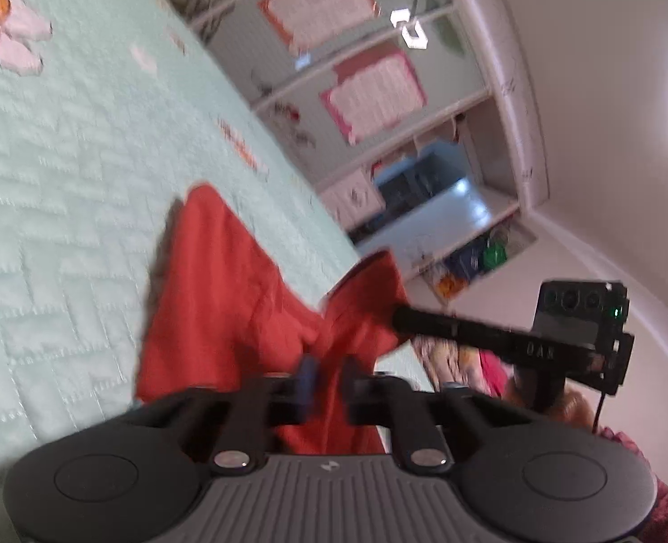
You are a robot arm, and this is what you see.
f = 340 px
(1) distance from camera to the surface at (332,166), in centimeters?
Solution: Roughly 218.1 cm.
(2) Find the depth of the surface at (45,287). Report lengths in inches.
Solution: Roughly 3.3 in.
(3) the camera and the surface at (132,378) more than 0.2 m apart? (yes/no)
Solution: No.
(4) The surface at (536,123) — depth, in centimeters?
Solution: Roughly 227.3 cm.
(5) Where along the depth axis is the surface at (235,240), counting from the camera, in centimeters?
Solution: Roughly 22.1 cm.
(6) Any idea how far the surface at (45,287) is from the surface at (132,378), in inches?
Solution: Roughly 1.8 in.
